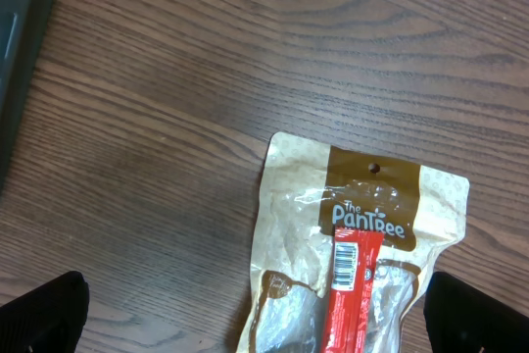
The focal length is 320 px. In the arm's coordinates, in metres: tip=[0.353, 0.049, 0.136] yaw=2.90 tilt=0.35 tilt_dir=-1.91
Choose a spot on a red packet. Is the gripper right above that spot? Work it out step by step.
Red packet: at (356, 243)
Going straight down, the gripper lands at: (243, 201)
Gap right in the picture ≈ 0.076 m
Gap up in the picture ≈ -0.023 m
Picture right, in the arm's axes = (cos(yaw), sin(yaw)) = (cos(2.90), sin(2.90)) = (-0.971, 0.239)
Picture up, in the arm's axes = (-sin(yaw), cos(yaw)) = (-0.239, -0.971)
Move = gap right · picture right + gap up · picture up = 0.076 · (-0.971, 0.239) + (-0.023) · (-0.239, -0.971) = (-0.068, 0.040) m
Target = tip + move = (0.353, 0.049) + (-0.068, 0.040) = (0.285, 0.089) m
Length of the move = √((-0.068)² + 0.040²) = 0.079 m
Lined up (within 0.02 m)? 0.079 ≥ 0.02, so no
